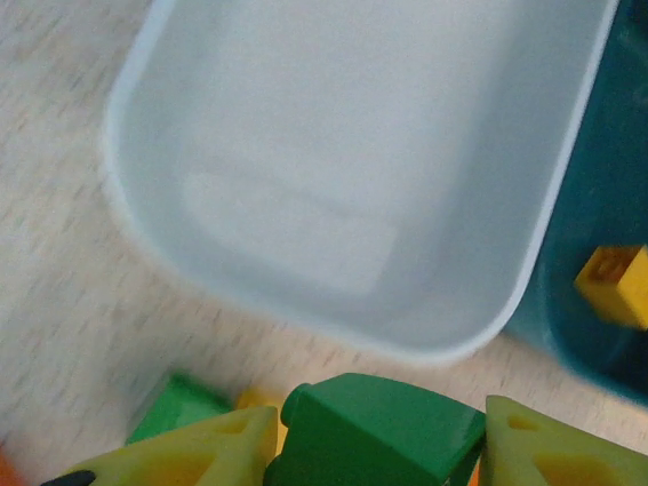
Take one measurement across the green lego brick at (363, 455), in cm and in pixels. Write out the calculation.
Physical size ≈ 3.5 cm
Edges: (279, 455), (479, 455)
Apparent size = 479 − 279 = 200 px
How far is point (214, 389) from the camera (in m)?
0.20
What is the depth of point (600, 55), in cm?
19.9
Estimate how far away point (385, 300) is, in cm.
22.8
